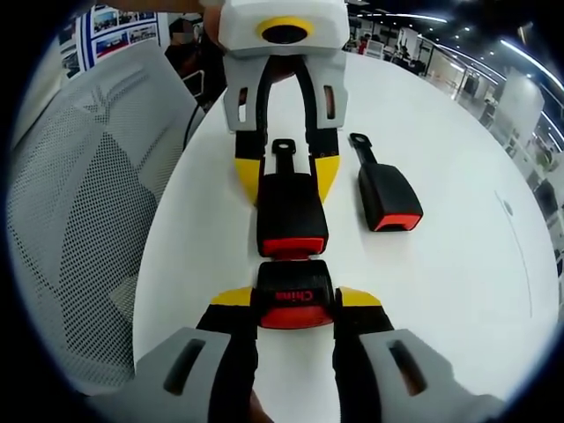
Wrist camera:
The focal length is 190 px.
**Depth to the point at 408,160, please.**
About 23.5 centimeters from the camera.

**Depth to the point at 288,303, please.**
About 10.6 centimeters from the camera.

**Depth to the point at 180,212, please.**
About 17.0 centimeters from the camera.

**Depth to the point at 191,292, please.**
About 12.8 centimeters from the camera.

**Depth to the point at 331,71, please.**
About 10.9 centimeters from the camera.

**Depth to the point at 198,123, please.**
About 27.4 centimeters from the camera.

